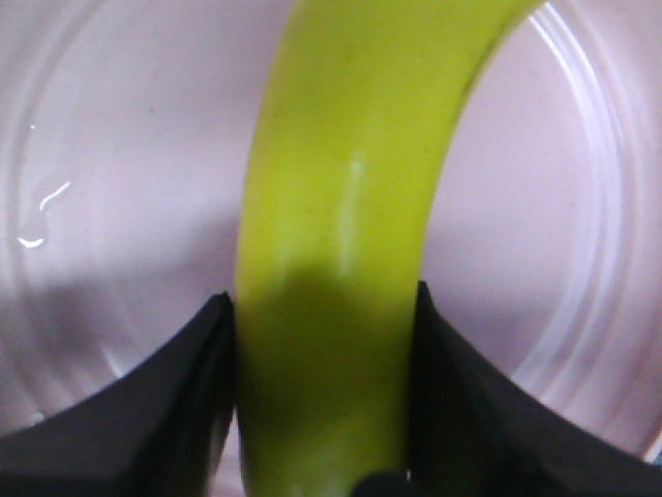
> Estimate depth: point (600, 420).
The depth is 13.7 centimeters.
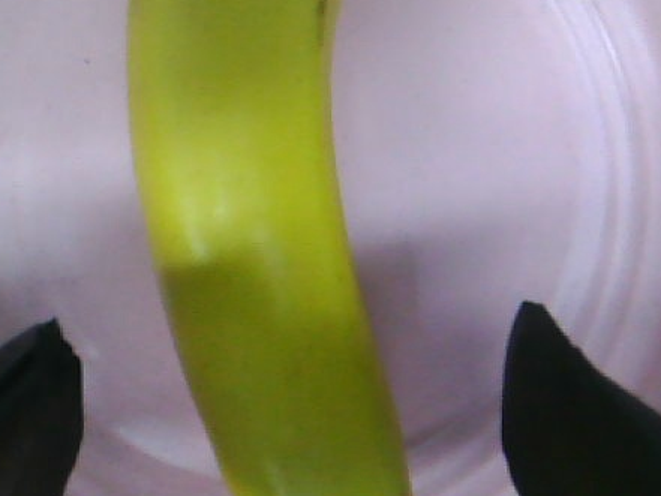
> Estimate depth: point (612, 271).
The depth is 17.7 centimeters.
